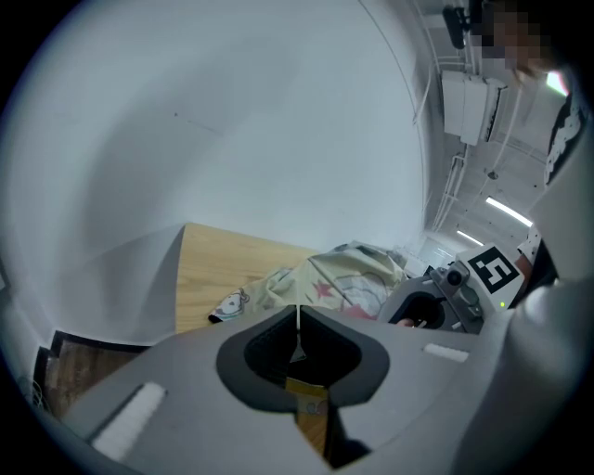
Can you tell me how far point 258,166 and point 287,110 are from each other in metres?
0.20

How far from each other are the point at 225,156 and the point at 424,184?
2.66 meters

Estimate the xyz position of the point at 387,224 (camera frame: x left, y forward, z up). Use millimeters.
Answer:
(-871, 1234, 109)

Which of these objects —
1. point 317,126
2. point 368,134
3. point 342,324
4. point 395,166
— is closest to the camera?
point 342,324

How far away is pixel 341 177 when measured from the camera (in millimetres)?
595

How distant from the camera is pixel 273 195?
450 millimetres

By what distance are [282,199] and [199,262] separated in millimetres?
335

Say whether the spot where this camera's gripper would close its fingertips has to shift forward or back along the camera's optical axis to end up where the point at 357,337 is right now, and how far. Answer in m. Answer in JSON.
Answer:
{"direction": "back", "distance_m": 0.052}

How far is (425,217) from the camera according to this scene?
3.02 meters

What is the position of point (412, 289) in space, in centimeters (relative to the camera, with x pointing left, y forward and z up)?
(-13.8, 13.5, -6.5)

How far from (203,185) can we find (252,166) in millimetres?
146

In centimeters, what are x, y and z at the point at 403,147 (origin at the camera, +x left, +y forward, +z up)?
(-82.5, 84.1, 69.6)

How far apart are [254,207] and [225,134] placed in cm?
22.4

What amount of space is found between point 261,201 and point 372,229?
0.94 metres

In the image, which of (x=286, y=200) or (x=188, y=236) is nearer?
(x=188, y=236)

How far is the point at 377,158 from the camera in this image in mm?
694

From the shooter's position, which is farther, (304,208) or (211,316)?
(304,208)

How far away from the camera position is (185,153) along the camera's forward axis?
25.2 centimetres

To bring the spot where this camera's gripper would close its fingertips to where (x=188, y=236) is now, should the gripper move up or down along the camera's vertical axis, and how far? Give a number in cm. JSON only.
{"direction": "up", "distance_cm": 5.3}

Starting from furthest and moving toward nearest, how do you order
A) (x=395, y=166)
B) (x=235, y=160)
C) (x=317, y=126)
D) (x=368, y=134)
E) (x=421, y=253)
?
(x=421, y=253)
(x=395, y=166)
(x=368, y=134)
(x=317, y=126)
(x=235, y=160)

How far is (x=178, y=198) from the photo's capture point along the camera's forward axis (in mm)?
288

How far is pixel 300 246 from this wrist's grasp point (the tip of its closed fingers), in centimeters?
52.5

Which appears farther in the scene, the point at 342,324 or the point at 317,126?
the point at 317,126

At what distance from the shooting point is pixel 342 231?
78.8cm

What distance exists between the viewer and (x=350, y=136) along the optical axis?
52.2cm

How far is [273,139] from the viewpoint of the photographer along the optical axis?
1.197 feet

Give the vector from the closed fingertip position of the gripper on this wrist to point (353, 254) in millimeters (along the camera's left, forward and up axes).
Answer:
(-94, 140, 19)
